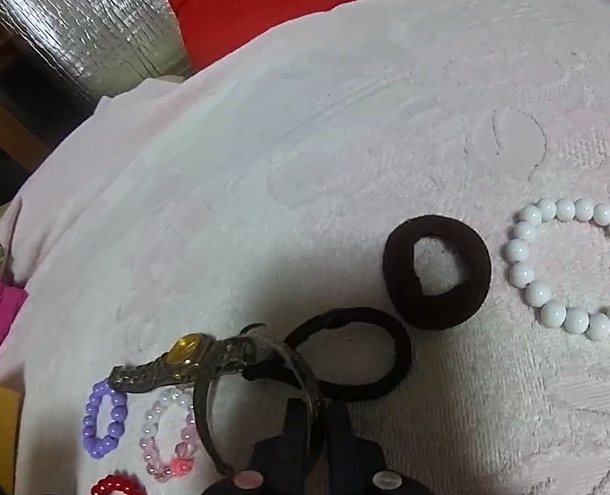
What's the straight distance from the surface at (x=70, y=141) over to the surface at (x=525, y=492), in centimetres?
That's roughly 73.0 centimetres.
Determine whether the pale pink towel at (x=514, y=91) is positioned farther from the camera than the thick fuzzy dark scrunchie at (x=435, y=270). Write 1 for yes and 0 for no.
1
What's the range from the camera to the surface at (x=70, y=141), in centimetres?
54.3 centimetres, roughly.
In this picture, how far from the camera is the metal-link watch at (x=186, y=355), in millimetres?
That's 165 millimetres.
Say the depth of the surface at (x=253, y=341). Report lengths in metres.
The camera is 0.147 metres from the surface at (x=253, y=341).
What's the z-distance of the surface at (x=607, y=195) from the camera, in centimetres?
That's 12.0 centimetres.
